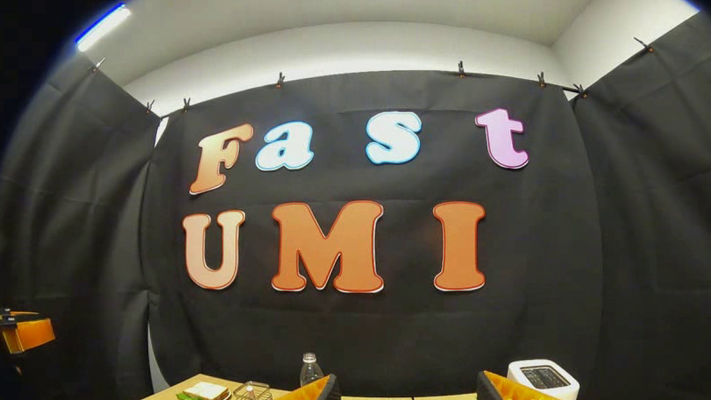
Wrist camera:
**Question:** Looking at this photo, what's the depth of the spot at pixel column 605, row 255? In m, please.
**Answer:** 0.668

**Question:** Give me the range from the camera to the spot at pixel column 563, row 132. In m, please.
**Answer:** 0.859

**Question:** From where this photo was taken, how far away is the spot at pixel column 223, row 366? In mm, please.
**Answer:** 790

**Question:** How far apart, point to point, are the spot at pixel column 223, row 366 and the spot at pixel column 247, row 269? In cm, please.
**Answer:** 43.8

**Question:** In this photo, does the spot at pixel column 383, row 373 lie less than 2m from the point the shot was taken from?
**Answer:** Yes.

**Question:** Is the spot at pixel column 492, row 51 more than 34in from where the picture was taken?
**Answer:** Yes.

